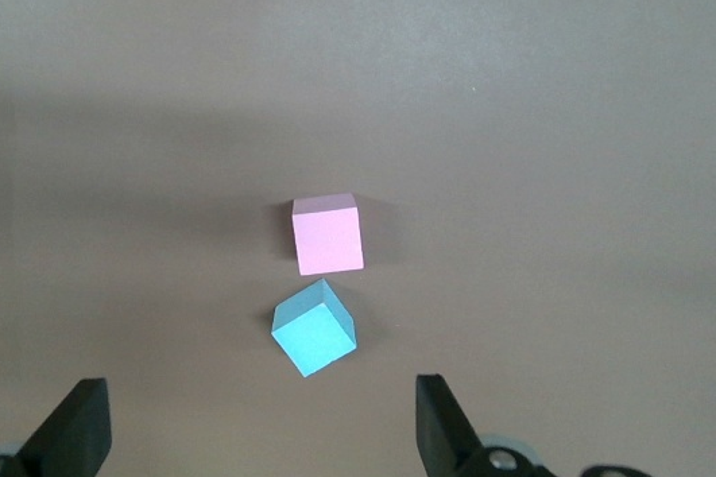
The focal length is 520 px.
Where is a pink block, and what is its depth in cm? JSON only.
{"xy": [326, 233], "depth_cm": 47.5}
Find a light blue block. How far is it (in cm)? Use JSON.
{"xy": [314, 329], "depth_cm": 50.3}
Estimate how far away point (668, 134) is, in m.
0.505
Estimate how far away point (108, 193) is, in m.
0.537
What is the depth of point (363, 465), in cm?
60.4
